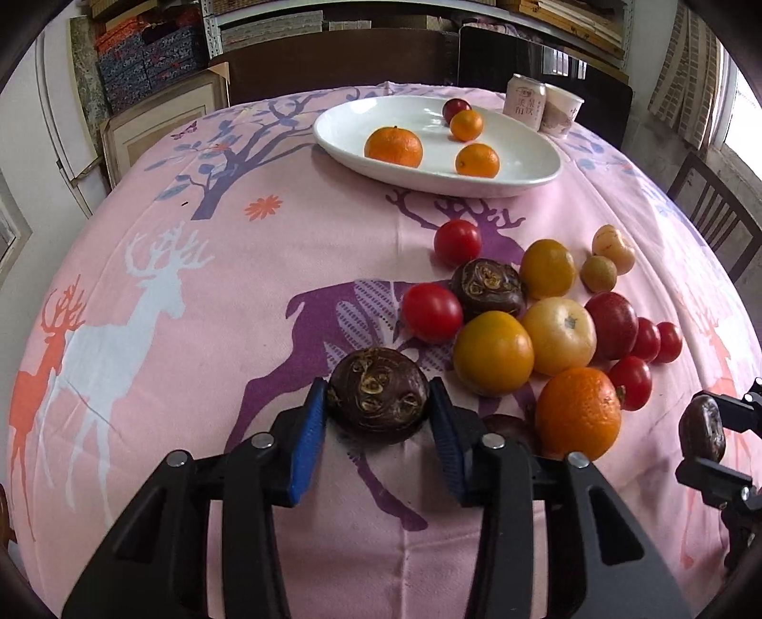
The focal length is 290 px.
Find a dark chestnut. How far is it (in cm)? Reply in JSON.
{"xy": [376, 390], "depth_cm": 10.8}
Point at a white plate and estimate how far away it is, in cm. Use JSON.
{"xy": [530, 162], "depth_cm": 25.1}
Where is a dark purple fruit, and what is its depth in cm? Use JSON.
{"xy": [509, 426], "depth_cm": 10.3}
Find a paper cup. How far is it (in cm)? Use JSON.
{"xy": [562, 108], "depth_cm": 30.0}
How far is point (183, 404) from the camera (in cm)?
12.4
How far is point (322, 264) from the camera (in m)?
0.175
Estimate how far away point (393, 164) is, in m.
0.181
